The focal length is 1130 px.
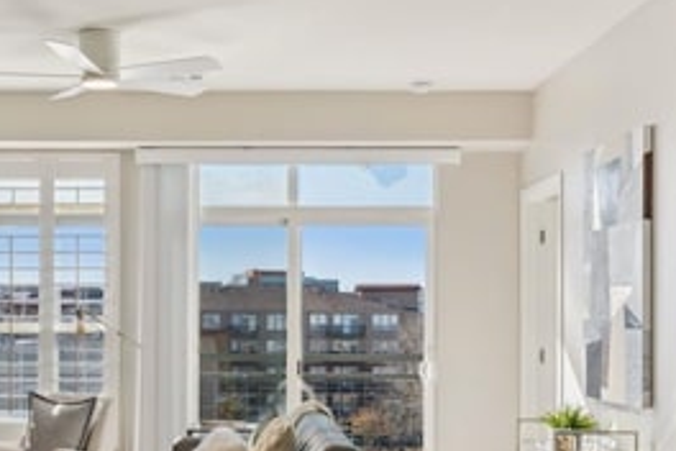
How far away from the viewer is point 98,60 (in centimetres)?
538

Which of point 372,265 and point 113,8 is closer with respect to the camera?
point 113,8

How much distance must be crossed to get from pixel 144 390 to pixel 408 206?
2.08 meters

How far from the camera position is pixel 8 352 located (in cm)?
699

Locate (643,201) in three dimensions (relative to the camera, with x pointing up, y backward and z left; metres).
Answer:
(0.09, -4.90, -1.28)

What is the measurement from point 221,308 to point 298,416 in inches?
80.4

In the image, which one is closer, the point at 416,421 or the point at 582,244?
the point at 582,244

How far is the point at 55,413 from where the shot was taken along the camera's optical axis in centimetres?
631

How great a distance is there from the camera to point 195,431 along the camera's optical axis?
244 inches

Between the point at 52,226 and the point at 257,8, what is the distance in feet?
8.61

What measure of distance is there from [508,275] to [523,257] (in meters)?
0.16

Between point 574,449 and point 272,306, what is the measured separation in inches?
108

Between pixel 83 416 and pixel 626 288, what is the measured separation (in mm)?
3083

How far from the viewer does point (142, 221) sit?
704 centimetres

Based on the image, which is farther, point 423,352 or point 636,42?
point 423,352

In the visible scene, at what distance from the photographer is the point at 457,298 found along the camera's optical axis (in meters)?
7.26

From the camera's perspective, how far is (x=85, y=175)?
7122mm

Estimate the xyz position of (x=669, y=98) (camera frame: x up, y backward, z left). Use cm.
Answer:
(51, -478, -134)

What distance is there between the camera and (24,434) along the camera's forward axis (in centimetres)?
660

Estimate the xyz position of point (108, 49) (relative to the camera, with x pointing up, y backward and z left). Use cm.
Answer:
(83, -539, 110)

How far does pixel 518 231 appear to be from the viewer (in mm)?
7323
